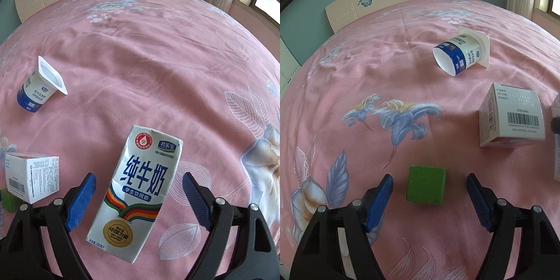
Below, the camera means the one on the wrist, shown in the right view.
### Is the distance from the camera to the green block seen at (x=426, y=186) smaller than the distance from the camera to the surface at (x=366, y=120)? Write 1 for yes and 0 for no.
1

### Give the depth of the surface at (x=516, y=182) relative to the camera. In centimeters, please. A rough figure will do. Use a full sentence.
The surface at (x=516, y=182) sits 10 centimeters from the camera.

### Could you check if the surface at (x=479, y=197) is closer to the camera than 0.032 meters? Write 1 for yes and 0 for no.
0

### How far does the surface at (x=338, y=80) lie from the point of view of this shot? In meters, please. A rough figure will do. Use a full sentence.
The distance from the camera to the surface at (x=338, y=80) is 0.22 meters.

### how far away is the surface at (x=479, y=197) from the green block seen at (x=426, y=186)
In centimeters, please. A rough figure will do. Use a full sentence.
A straight line from the green block seen at (x=426, y=186) to the surface at (x=479, y=197) would be 4 centimeters long.

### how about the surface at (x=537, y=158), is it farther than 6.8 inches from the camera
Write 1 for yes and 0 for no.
0

